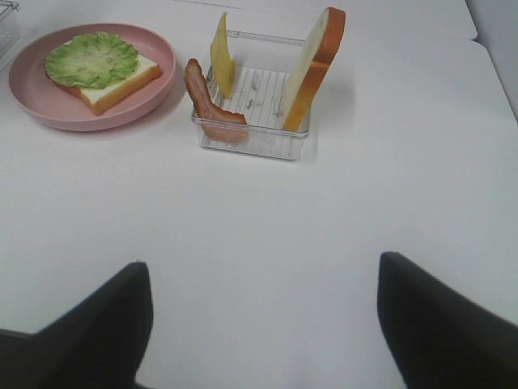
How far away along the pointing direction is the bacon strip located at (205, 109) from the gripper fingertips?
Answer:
351 millimetres
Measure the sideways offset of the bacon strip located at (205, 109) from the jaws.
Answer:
left: 52 millimetres
